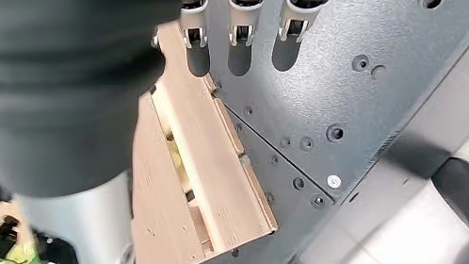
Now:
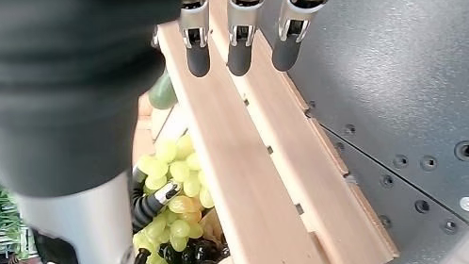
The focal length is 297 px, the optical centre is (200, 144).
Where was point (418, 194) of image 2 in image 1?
[296, 172]
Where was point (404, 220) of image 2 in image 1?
[284, 196]
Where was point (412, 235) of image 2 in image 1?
[289, 210]
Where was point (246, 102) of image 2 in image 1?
hidden
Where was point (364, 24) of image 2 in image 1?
[268, 8]
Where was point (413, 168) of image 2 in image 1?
[295, 148]
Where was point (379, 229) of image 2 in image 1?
[262, 205]
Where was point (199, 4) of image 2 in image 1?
on the gripper
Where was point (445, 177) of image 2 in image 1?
[318, 157]
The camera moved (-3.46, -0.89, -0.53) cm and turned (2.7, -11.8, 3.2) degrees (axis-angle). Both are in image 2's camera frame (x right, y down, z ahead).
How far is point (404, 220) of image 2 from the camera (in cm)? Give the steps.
Same point in image 1: (284, 196)
Lens distortion: small
Without the rotation = (284, 196) rotated by (-2.7, 11.8, -3.2) degrees = (360, 209)
Disparity in x = 360 − 404 = -44 px
Pixels from centre = 360 − 200 = 160 px
Depth = (focal length × move right − pixels from centre × move ahead) ÷ disparity = (297 × (-3.46) − 160 × (-0.53)) ÷ (-44) = (-1027.62 − (-84.8)) ÷ (-44) = -942.82 ÷ (-44) = 21.4 cm
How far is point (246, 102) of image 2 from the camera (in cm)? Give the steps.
Same point in image 1: hidden, so can't triangulate
Depth ≈ 26.8 cm
